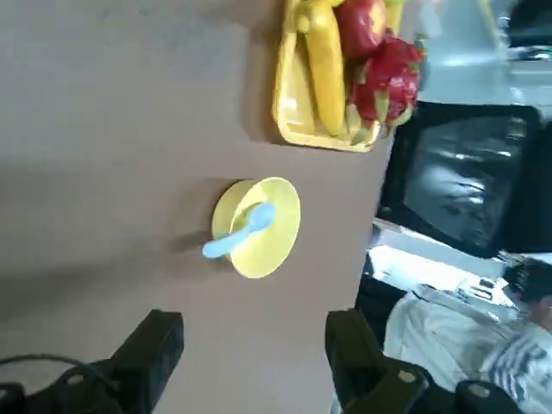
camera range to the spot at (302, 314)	59 cm.
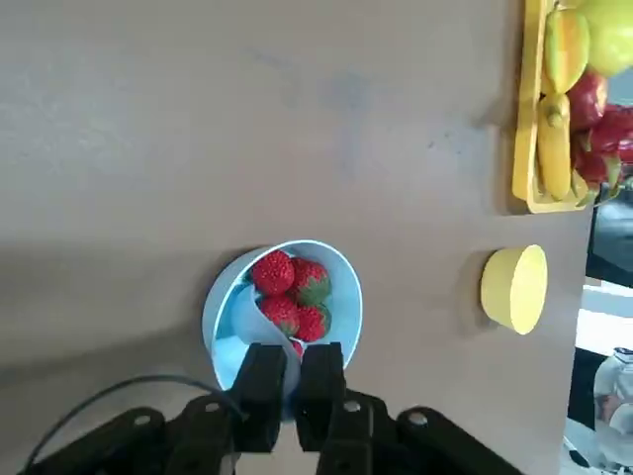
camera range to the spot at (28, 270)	20 cm.
